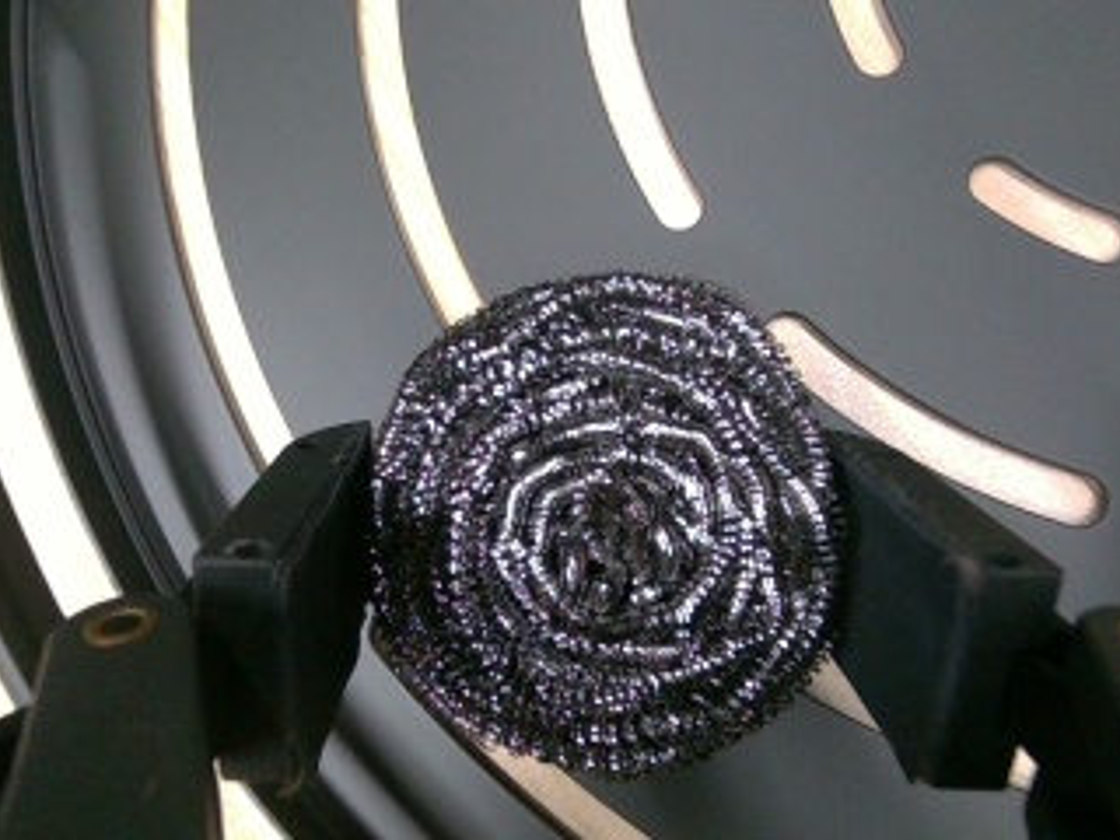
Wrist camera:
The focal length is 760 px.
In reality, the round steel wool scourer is 1.7 inches wide.
